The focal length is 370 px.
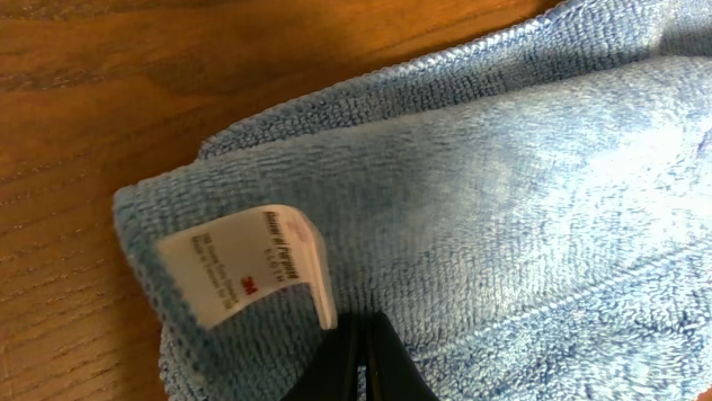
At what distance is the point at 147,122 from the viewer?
0.284ft

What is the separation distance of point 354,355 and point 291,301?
2.2cm

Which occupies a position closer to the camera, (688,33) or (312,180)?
(312,180)

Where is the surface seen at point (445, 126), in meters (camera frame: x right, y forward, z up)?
(0.021, 0.088, 0.018)

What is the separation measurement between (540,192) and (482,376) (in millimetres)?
51

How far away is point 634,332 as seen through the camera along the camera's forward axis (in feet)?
0.35

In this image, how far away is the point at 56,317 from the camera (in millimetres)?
84

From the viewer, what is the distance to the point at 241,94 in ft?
0.30

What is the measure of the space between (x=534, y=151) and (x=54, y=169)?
11.4 cm

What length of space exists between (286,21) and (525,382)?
115mm

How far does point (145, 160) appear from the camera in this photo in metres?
0.09

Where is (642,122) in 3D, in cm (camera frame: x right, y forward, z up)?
(7.7, 9.6, 2.1)

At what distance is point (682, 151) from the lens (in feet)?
0.33

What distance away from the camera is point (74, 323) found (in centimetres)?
8.5

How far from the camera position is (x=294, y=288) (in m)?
0.09

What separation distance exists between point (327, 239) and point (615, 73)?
0.09m

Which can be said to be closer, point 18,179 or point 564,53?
point 18,179

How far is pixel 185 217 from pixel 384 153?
1.78 inches

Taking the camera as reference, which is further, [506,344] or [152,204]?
[506,344]

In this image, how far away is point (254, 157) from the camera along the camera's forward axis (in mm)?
80

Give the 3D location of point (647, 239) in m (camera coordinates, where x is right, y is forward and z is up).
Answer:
(0.084, 0.104, -0.011)
